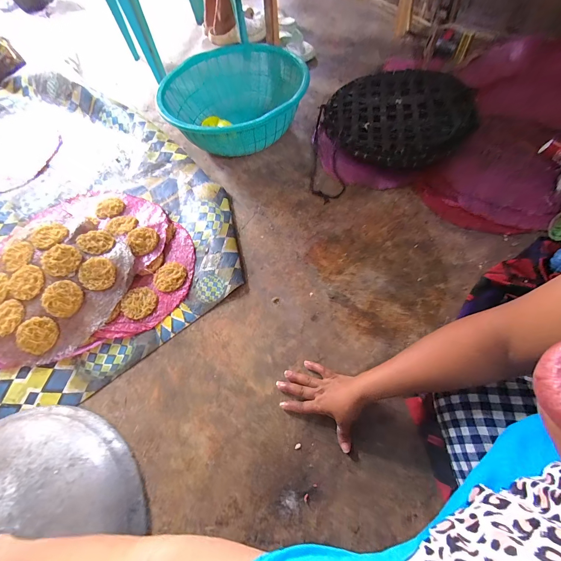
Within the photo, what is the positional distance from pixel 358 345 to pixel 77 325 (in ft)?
1.913

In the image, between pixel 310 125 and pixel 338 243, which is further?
pixel 310 125

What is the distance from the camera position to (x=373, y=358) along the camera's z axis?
1.692ft

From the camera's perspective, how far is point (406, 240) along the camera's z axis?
63.8cm

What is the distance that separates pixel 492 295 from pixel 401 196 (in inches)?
12.46

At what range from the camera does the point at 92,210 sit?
74.7cm

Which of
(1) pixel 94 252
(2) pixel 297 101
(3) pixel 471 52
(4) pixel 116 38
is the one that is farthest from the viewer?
(4) pixel 116 38

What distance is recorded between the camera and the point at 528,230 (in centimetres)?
60.6

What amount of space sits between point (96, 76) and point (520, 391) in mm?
1652

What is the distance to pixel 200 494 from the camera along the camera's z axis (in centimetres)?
44.3

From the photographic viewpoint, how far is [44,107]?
1080 mm

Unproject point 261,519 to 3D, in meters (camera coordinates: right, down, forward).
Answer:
(-0.029, 0.369, 0.423)

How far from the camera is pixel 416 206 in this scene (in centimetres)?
67.4

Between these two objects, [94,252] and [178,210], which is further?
[178,210]

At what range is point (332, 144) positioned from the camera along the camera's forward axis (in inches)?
29.74

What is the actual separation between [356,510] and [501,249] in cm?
58.9

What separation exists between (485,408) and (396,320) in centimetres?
21.5

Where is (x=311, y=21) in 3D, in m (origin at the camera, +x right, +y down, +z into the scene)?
(0.136, -1.119, 1.182)

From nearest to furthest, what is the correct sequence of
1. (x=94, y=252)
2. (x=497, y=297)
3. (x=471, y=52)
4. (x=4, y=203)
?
(x=497, y=297) → (x=94, y=252) → (x=4, y=203) → (x=471, y=52)

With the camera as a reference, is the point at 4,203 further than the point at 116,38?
No

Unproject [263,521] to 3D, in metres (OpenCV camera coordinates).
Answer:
(-0.026, 0.371, 0.421)

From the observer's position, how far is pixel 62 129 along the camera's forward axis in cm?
98.2

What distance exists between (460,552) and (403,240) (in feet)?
1.953
